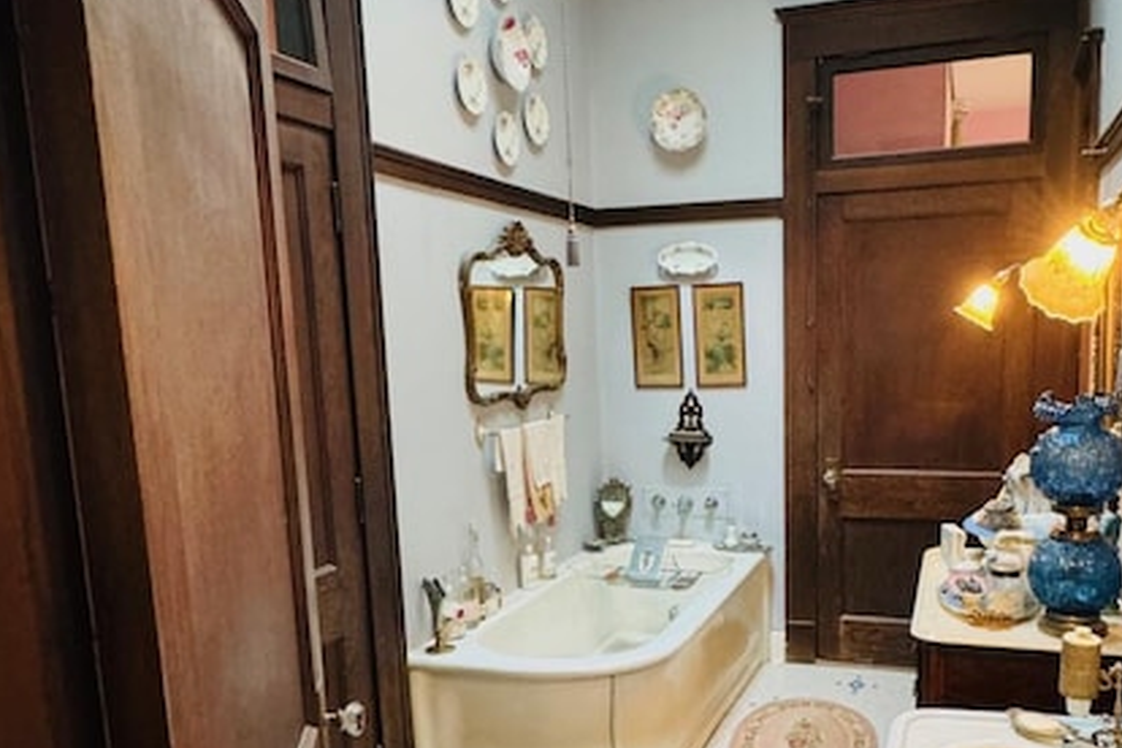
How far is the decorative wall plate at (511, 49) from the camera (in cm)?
322.7
